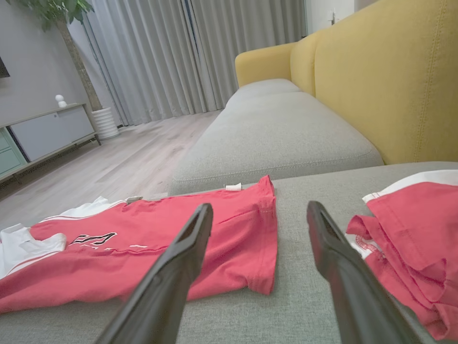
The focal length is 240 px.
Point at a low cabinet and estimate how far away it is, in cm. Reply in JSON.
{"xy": [46, 135], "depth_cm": 207.3}
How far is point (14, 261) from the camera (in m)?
0.30
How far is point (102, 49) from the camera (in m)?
3.21
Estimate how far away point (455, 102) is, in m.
0.43
